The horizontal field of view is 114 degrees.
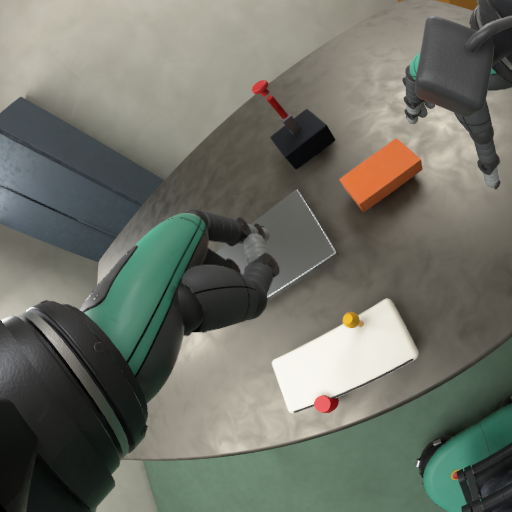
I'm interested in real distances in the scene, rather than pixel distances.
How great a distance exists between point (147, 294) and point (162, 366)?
25 millimetres

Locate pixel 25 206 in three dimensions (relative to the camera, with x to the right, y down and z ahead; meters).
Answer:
(-1.861, -0.400, 1.467)

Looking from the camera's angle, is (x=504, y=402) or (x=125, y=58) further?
(x=125, y=58)

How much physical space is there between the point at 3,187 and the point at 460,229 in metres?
2.502

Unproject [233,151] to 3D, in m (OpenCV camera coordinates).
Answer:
(-0.070, -0.326, 0.757)

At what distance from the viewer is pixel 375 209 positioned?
0.428 metres

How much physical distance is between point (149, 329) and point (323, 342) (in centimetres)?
33.9

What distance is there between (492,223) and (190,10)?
2.264m

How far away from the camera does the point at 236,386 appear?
48.1 cm

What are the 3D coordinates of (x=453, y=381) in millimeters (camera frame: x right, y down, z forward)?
(858, 545, 795)

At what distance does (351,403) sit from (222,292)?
365mm

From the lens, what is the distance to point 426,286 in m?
0.335

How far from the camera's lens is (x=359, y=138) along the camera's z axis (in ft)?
1.618

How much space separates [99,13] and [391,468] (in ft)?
10.928

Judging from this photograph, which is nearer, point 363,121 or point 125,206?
point 363,121

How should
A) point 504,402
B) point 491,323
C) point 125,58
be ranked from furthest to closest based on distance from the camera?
1. point 125,58
2. point 504,402
3. point 491,323

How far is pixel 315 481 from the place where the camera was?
3.142 feet

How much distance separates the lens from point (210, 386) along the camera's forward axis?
0.519 meters

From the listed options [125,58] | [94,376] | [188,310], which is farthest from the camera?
[125,58]

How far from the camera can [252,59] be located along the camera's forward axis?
5.850 ft

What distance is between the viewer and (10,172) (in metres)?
1.206

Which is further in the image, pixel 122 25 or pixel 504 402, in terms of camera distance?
pixel 122 25

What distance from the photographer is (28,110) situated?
1.227 meters
